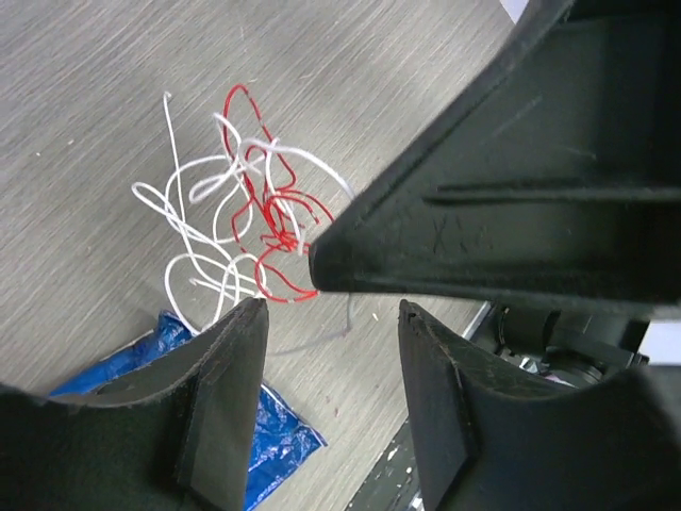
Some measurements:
Pixel (359,201) lies at roughly 96 millimetres from the camera.
Straight-line distance, pixel (126,392) to pixel (309,492): 356 millimetres.
Measured in 3D, the distance from pixel (82,333) to pixel (359,201) is 281 millimetres.
From where the picture was taken, pixel (197,195) is about 326 millimetres away.
The distance between the camera and pixel (126,392) comes out to 67 millimetres.
In the depth comparison of pixel (309,492) and pixel (82,333), the closer one is pixel (82,333).
Relative to the camera, pixel (231,228) sits at a depth of 337 millimetres.
